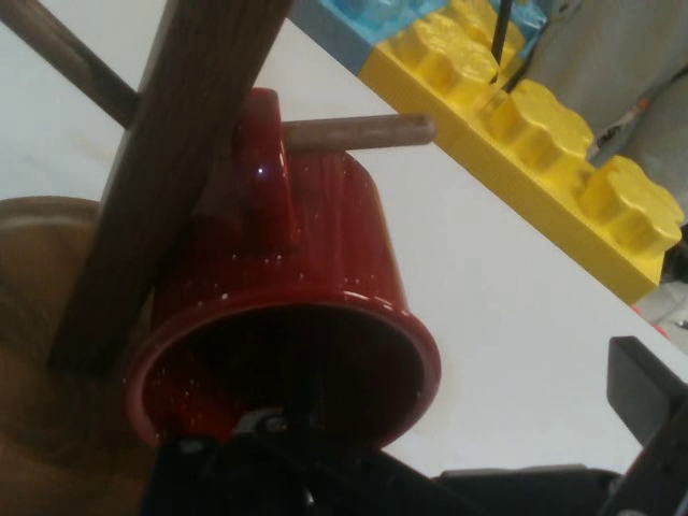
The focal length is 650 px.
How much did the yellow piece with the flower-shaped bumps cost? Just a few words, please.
Can't tell from the photo.
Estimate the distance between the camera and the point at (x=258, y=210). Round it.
7 inches
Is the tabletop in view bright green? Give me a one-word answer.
No
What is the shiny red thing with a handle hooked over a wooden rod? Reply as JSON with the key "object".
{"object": "mug"}
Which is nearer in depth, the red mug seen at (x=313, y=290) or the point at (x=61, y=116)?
the red mug seen at (x=313, y=290)
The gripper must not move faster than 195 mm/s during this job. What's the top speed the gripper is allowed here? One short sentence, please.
The gripper may move at up to 195 mm/s.
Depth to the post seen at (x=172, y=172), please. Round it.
7 inches
